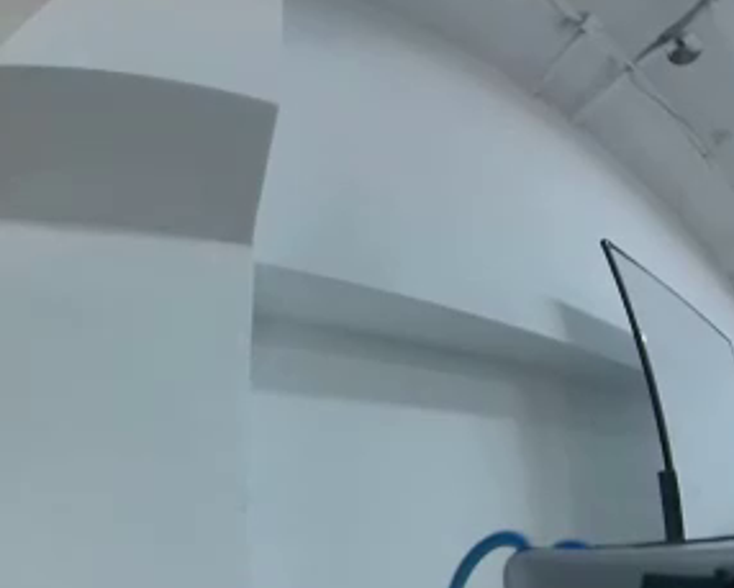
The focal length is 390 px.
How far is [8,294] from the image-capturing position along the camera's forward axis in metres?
0.373

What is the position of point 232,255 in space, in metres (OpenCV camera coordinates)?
(-0.189, -0.061, 0.547)

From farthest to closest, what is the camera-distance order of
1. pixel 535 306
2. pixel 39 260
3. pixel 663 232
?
pixel 663 232 → pixel 535 306 → pixel 39 260

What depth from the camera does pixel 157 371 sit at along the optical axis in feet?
1.336

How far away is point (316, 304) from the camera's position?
27.74 inches

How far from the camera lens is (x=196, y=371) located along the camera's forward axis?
0.429m

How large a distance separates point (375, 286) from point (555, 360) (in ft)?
1.941

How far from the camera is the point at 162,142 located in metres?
0.488

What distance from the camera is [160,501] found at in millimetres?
327

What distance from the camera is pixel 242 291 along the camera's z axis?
1.709 ft

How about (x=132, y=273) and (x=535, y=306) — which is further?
(x=535, y=306)

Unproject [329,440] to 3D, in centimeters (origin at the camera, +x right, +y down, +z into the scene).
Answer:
(-6.4, 25.7, 65.0)

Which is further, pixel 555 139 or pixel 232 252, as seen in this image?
pixel 555 139

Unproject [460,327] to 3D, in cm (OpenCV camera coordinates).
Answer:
(19.6, 6.5, 81.4)

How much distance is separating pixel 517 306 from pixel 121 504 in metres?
0.832

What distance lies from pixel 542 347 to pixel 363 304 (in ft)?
1.595

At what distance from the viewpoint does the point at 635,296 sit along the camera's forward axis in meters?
0.906

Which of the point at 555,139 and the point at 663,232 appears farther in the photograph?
the point at 663,232

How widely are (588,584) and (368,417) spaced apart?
665 millimetres

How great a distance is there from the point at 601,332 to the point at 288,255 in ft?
2.942

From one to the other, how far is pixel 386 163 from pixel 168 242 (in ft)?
1.845

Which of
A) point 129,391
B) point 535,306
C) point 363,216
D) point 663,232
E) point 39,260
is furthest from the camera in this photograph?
point 663,232

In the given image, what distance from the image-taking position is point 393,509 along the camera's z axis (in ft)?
2.079
